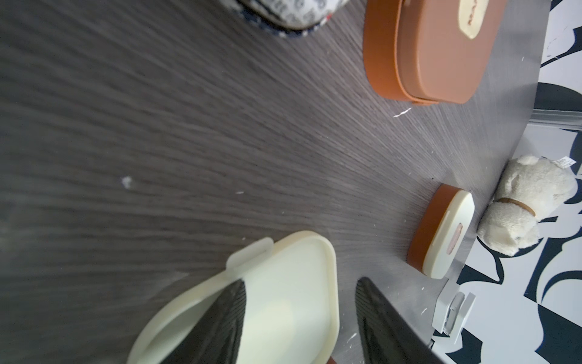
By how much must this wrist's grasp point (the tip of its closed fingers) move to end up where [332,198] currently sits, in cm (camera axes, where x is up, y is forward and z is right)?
(3.7, 2.9, 2.2)

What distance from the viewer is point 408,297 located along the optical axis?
30.6cm

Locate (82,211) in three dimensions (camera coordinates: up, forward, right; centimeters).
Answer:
(-0.9, 5.7, -6.0)

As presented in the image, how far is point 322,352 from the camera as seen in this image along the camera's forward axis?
15.7 cm

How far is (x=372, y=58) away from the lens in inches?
4.04

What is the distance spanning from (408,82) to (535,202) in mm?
666

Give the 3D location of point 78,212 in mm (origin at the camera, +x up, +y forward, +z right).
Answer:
(-10, 56, -60)

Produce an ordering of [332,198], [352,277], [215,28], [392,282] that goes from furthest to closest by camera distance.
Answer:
[392,282] > [352,277] > [332,198] > [215,28]

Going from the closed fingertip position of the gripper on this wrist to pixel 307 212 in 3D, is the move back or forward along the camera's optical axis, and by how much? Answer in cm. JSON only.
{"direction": "forward", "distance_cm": 1.9}

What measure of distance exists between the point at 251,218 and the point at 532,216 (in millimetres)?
717

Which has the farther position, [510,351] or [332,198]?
[510,351]

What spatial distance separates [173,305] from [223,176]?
5.1 cm

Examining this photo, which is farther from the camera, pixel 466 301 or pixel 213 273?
pixel 466 301

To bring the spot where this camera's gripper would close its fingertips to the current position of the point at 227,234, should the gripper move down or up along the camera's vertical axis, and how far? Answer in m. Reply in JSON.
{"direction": "up", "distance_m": 0.027}

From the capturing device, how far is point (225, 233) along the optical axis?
3.40 inches

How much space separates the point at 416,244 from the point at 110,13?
28.7 cm

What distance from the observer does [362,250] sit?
169 mm

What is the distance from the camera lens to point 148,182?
0.064 metres

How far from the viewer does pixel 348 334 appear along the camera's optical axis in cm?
20.2

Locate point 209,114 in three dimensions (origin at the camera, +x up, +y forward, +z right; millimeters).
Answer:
(20, 69, -29)

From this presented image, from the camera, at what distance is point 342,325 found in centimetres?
18.6

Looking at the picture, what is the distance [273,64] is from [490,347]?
0.893 metres

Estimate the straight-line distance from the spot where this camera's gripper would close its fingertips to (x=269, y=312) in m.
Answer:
0.032

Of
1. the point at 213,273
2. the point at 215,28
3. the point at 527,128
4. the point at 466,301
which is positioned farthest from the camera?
the point at 527,128

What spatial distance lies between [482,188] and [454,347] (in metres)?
0.509

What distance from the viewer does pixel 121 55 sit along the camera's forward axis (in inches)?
2.07

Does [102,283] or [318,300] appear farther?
[318,300]
